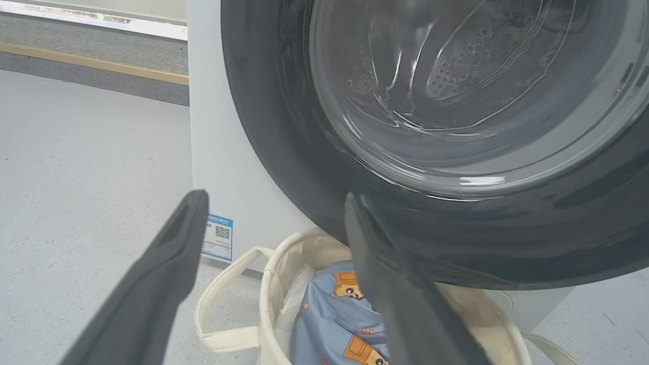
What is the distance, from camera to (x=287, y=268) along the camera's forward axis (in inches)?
19.10

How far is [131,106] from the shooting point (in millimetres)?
1138

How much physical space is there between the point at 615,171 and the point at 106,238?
81.8cm

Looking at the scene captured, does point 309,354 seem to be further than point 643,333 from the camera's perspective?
No

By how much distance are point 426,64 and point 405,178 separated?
14.2 cm

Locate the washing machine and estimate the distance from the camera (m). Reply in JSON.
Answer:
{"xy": [206, 129], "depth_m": 0.482}

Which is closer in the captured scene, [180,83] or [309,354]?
[309,354]

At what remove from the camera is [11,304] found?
1.719 feet

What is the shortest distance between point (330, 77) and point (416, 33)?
0.364ft

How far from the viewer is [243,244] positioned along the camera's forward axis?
0.615 metres

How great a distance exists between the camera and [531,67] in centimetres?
40.7

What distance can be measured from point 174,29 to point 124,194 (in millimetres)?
857

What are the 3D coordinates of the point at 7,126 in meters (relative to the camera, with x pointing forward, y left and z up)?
(0.912, 0.950, 0.165)

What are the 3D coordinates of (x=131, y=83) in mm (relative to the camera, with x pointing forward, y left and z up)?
(1190, 716, 368)

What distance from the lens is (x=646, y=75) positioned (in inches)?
14.90

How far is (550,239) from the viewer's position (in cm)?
42.5

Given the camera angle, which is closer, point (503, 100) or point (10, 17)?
point (503, 100)

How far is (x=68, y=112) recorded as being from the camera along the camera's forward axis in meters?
1.031
